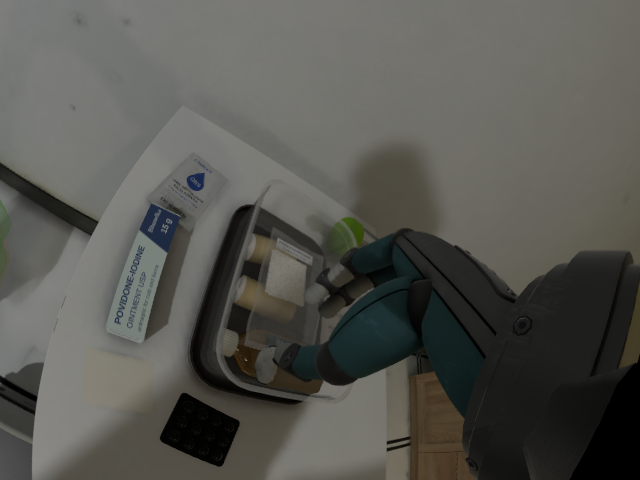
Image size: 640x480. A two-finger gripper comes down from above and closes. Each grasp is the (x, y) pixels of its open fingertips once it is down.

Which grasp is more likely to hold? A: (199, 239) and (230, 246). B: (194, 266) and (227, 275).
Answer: B

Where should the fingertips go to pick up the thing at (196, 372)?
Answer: [[192, 281], [220, 287]]

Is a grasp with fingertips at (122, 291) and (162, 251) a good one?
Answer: No

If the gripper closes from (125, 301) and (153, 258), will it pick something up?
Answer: No

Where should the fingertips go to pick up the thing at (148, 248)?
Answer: [[115, 260], [168, 282]]

